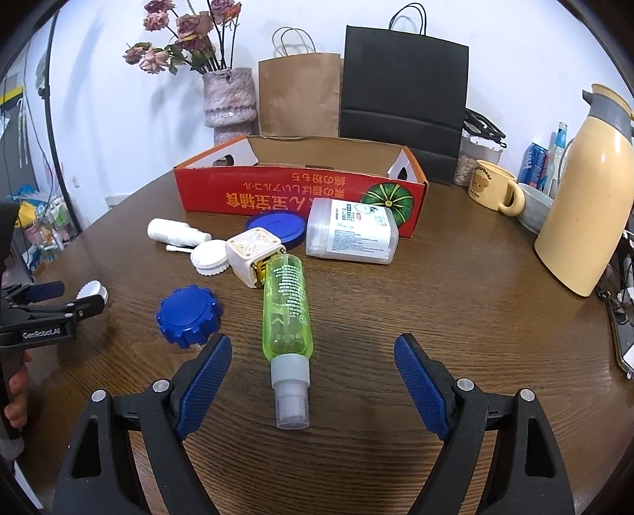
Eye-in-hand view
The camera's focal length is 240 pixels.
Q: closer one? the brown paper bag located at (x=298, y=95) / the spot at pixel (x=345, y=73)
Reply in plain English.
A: Comparing the brown paper bag located at (x=298, y=95) with the spot at pixel (x=345, y=73), the nearer to the camera is the spot at pixel (x=345, y=73).
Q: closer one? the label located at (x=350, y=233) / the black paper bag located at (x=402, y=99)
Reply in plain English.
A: Comparing the label located at (x=350, y=233) with the black paper bag located at (x=402, y=99), the nearer to the camera is the label.
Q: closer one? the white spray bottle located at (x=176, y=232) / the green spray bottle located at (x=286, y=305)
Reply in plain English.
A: Comparing the white spray bottle located at (x=176, y=232) with the green spray bottle located at (x=286, y=305), the nearer to the camera is the green spray bottle.
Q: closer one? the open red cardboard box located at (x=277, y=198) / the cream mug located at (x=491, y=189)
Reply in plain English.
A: Comparing the open red cardboard box located at (x=277, y=198) with the cream mug located at (x=491, y=189), the nearer to the camera is the open red cardboard box.
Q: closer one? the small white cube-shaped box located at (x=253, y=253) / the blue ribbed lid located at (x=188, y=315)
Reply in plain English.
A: Comparing the small white cube-shaped box located at (x=253, y=253) with the blue ribbed lid located at (x=188, y=315), the nearer to the camera is the blue ribbed lid.
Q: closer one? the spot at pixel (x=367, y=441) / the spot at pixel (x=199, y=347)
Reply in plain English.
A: Comparing the spot at pixel (x=367, y=441) with the spot at pixel (x=199, y=347), the nearer to the camera is the spot at pixel (x=367, y=441).
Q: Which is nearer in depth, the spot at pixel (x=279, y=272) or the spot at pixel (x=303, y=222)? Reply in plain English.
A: Between the spot at pixel (x=279, y=272) and the spot at pixel (x=303, y=222), the lens is nearest to the spot at pixel (x=279, y=272).
